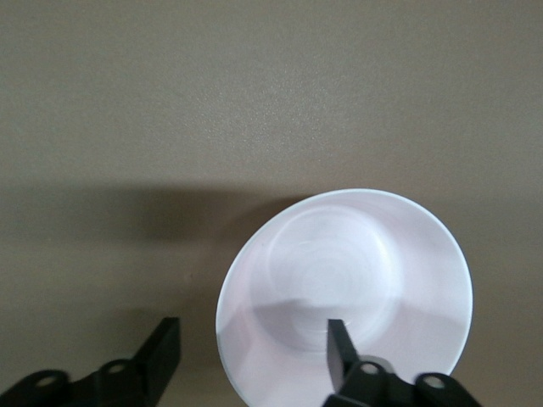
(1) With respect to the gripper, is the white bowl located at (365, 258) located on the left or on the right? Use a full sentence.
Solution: To bring the tool in line with the white bowl, nudge it right.
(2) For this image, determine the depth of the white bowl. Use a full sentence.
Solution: The white bowl sits 18.7 centimeters from the camera.
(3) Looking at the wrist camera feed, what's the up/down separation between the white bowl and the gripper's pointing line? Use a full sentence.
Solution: The end-effector-frame vertical offset from the gripper line to the white bowl comes out to 3.1 centimeters up.
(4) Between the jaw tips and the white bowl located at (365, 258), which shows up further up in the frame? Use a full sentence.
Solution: In the frame, the white bowl located at (365, 258) appears further up.
